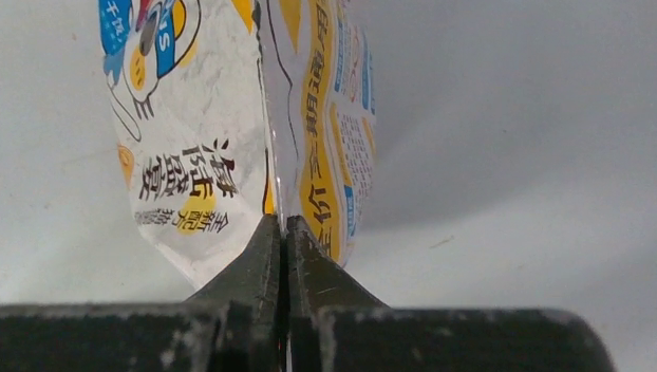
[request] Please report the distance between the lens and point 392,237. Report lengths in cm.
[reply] Approx. 42.6 cm.
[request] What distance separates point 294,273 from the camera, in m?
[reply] Approx. 0.096 m.
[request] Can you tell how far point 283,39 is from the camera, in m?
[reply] Approx. 0.158 m.
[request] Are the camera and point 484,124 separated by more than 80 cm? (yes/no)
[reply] No.
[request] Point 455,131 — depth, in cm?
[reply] Approx. 44.1 cm.
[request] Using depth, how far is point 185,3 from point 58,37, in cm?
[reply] Approx. 26.2 cm.
